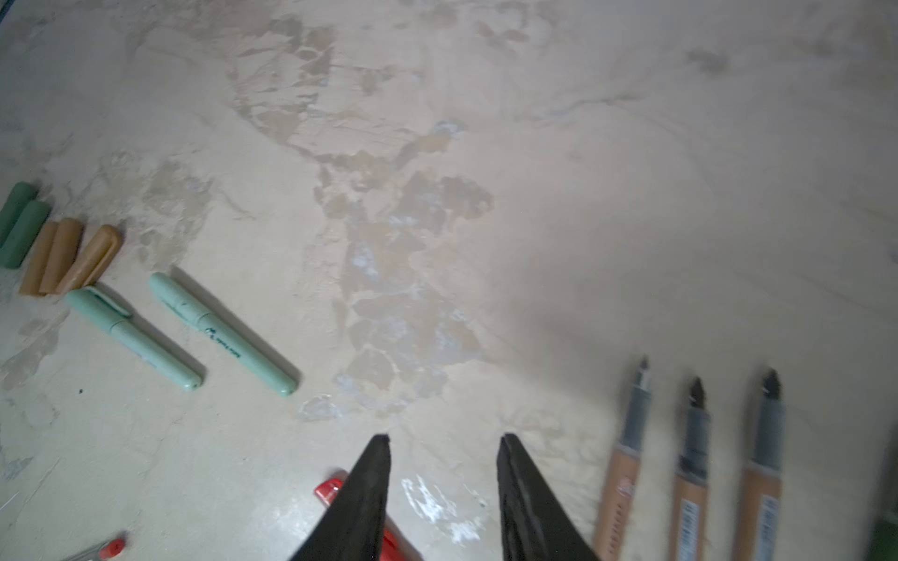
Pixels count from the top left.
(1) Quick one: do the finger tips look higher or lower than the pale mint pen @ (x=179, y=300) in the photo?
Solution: Lower
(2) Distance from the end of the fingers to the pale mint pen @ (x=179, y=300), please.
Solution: About 21.9 cm
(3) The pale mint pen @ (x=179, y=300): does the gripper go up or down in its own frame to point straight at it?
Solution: Down
